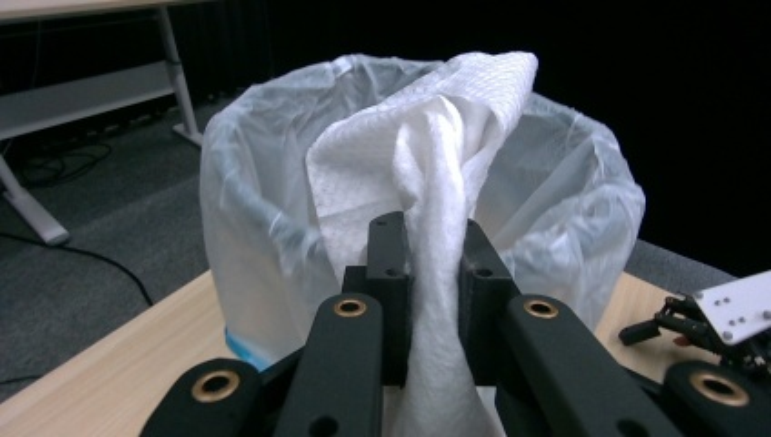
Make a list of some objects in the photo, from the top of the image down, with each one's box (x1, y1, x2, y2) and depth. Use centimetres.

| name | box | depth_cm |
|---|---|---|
| white table | [0, 0, 205, 246] | 154.0 |
| trash bin with liner | [200, 55, 646, 370] | 25.5 |

